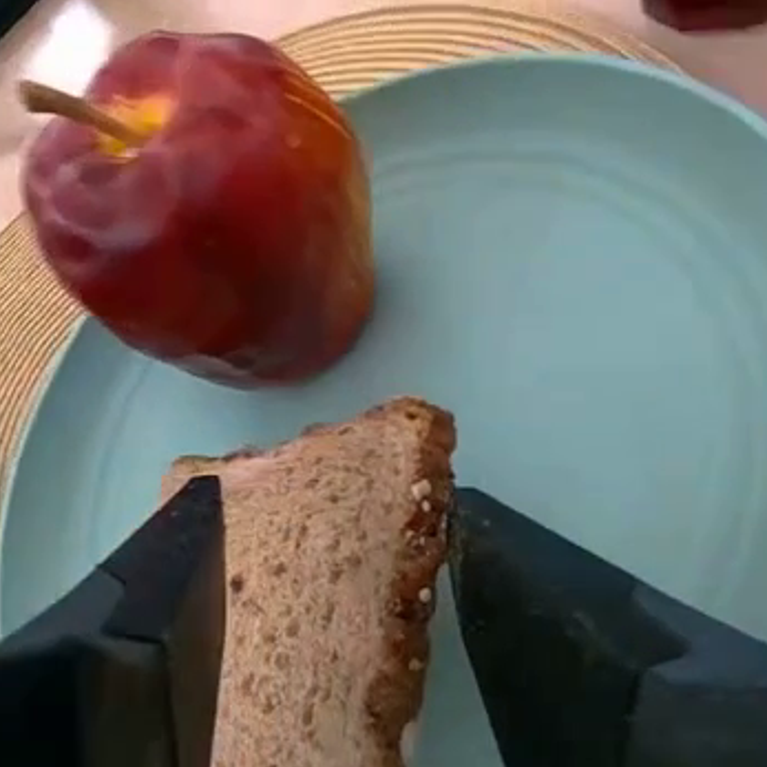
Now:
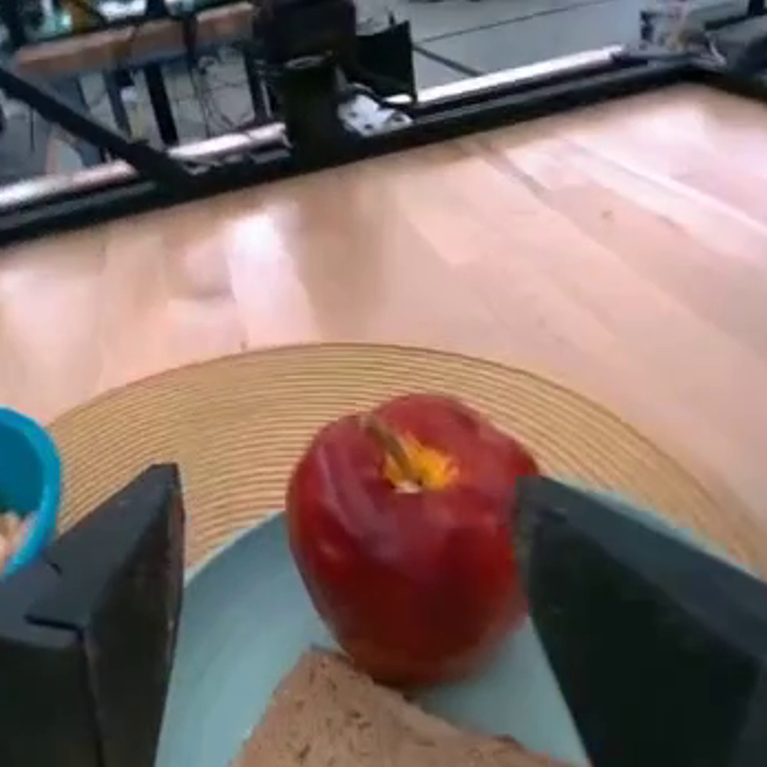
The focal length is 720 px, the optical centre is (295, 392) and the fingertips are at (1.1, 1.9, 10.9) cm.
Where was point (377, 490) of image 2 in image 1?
[99, 175]
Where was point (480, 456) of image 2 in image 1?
[193, 68]
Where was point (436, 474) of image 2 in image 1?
[160, 121]
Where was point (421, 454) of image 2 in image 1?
[134, 110]
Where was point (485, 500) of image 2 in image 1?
[213, 112]
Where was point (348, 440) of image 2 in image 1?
[48, 140]
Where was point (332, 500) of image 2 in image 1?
[55, 213]
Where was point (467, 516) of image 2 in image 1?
[197, 139]
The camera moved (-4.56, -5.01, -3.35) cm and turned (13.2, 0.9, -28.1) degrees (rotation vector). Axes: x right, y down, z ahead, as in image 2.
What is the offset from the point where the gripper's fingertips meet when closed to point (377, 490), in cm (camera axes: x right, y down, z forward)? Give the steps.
Match in image 1: (99, 175)
Lens distortion: small
Corrected for the turn = (99, 175) rotated by (-13.2, -0.9, 28.1) degrees = (179, 275)
Shift in y = 275 - 490 = -215 px
Pixels from centre = 275 - 392 = -117 px
Depth = (focal length · move down - pixels from centre · move ahead) / shift = (720 · (-5.01) - (-117) · (-3.35)) / (-215) = (-3607.2 - 391.95) / (-215) = -3999.15 / (-215) = 18.6 cm
Right of the camera = (x - centre x) · depth / focal length = (377 - 295) · 18.6 / 720 = 2.1 cm
Down from the camera = (y - centre y) · depth / focal length = (490 - 392) · 18.6 / 720 = 2.5 cm
From the fingertips = (right, down, depth) - fingertips = (2.1, 2.5, 18.6) - (1.1, 1.9, 10.9) = (1.0, 0.6, 7.7) cm
Between the fingers? no
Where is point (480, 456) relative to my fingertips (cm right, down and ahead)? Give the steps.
Match in image 1: (193, 68)
Lens distortion: small
Corrected for the turn = (193, 68) rotated by (-13.2, -0.9, 28.1) degrees = (304, 234)
Shift in y = 234 - 456 = -222 px
Pixels from centre = 234 - 392 = -158 px
Depth = (focal length · move down - pixels from centre · move ahead) / shift = (720 · (-5.01) - (-158) · (-3.35)) / (-222) = (-3607.2 - 529.3) / (-222) = -4136.5 / (-222) = 18.6 cm
Right of the camera = (x - centre x) · depth / focal length = (480 - 295) · 18.6 / 720 = 4.8 cm
Down from the camera = (y - centre y) · depth / focal length = (456 - 392) · 18.6 / 720 = 1.7 cm
From the fingertips = (right, down, depth) - fingertips = (4.8, 1.7, 18.6) - (1.1, 1.9, 10.9) = (3.7, -0.2, 7.7) cm
Between the fingers? no
